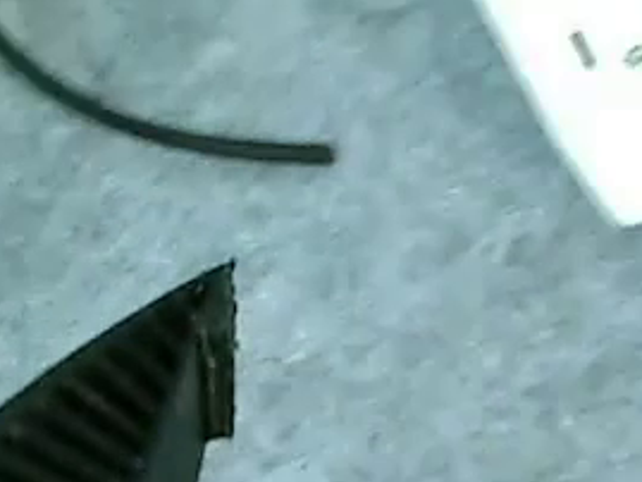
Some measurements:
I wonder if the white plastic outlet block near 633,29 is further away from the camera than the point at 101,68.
Nope.
